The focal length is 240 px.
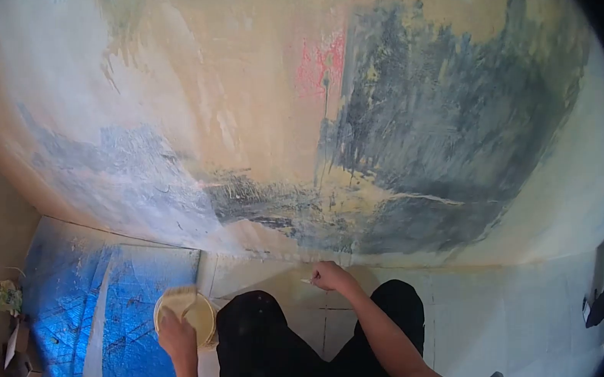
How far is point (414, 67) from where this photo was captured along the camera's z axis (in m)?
0.259

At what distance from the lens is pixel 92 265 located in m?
0.714

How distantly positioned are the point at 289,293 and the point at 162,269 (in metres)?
0.484

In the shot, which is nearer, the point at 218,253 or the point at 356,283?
the point at 356,283

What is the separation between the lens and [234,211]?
568mm

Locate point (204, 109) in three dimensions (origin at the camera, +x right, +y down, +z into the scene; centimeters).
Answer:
(-15.3, -12.9, 34.1)

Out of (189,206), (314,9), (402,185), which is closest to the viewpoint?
(314,9)

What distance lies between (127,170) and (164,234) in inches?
14.06

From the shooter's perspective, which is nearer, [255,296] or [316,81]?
[316,81]

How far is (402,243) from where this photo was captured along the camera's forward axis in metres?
0.628

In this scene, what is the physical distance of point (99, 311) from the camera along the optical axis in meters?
0.594

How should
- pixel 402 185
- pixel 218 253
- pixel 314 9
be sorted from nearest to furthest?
pixel 314 9 → pixel 402 185 → pixel 218 253

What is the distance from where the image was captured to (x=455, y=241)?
61.5 cm

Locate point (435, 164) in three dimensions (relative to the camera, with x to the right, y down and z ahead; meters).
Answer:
(0.246, -0.047, 0.384)

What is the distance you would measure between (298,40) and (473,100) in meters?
0.271

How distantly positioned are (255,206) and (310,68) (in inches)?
13.76

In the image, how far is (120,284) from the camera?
26.94 inches

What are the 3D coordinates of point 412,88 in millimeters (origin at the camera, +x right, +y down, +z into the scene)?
(158, -140, 284)

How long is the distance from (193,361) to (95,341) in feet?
2.321

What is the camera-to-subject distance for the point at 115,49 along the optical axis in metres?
0.230

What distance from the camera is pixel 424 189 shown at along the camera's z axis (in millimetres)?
444

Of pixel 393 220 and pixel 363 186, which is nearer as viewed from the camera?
pixel 363 186

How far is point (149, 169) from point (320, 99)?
412 mm
